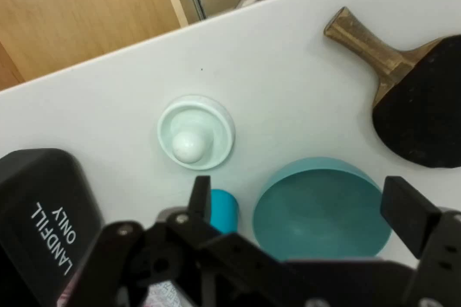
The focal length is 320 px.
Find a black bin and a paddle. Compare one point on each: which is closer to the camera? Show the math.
Black bin: pixel (47, 198), depth ≈ 41.5 cm
Paddle: pixel (437, 104), depth ≈ 36.3 cm
Comparison: 36.3 < 41.5
Answer: paddle
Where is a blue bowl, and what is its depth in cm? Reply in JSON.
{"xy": [319, 207], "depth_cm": 46.5}
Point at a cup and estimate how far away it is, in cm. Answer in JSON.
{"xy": [223, 207], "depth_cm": 44.4}
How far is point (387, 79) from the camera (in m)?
0.358
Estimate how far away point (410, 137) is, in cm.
38.6
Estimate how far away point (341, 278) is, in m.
0.088
